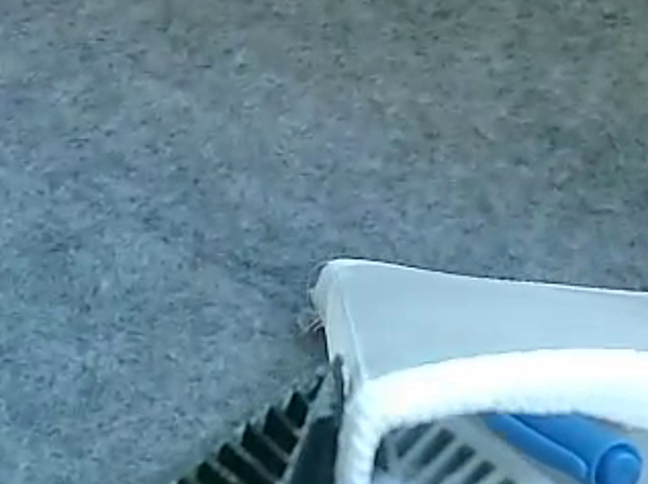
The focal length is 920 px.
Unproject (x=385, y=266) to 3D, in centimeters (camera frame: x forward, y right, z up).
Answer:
(30.1, 2.0, -0.8)

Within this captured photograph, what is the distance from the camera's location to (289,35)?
35.3cm

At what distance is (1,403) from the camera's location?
0.28 metres

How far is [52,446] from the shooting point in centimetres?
27.3

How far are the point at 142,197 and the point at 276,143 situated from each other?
0.05 metres

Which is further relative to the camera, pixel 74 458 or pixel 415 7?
pixel 415 7

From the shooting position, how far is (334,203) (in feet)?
1.03

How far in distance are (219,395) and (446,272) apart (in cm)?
8.3

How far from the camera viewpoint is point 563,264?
0.30 m

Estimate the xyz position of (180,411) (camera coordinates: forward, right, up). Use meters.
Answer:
(0.277, -0.042, -0.051)

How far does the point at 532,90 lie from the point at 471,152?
0.123ft

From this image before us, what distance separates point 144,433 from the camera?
0.899 ft

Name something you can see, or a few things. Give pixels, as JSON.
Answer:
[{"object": "pouch", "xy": [640, 376]}]

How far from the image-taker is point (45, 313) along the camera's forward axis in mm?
295

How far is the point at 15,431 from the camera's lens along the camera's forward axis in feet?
0.90
